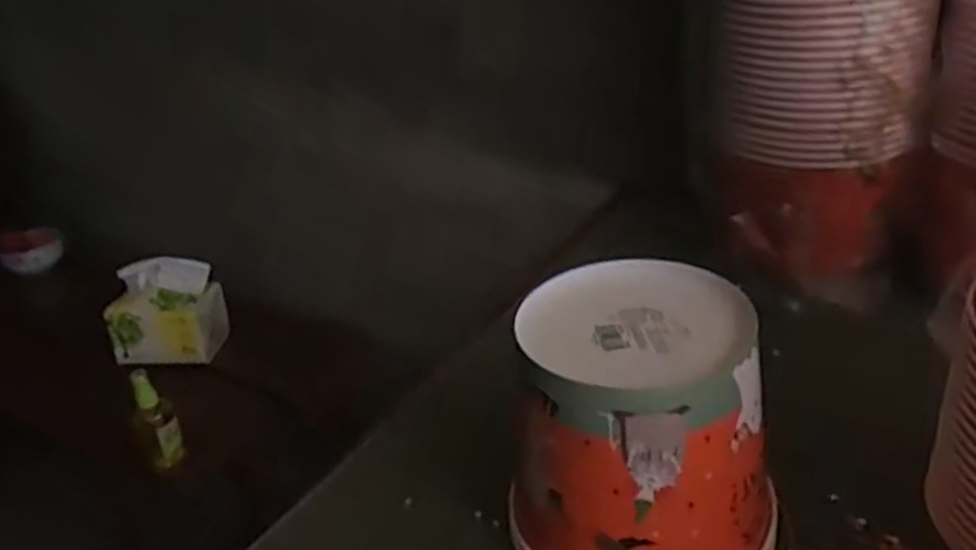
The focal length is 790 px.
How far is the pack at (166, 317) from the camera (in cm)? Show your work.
Edge pixels: (103, 311), (227, 311)
True span ≈ 17.5 cm
Span in pixels = 227 - 103 = 124 px
Depth = focal length × true span / span in pixels = 790 × 17.5 / 124 = 111.5 cm
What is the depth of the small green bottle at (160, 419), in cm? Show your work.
Edge pixels: (133, 370), (174, 466)
True span ≈ 12.0 cm
Span in pixels = √((174 - 133)² + (466 - 370)²) = 104 px
Depth = focal length × true span / span in pixels = 790 × 12.0 / 104 = 91.2 cm
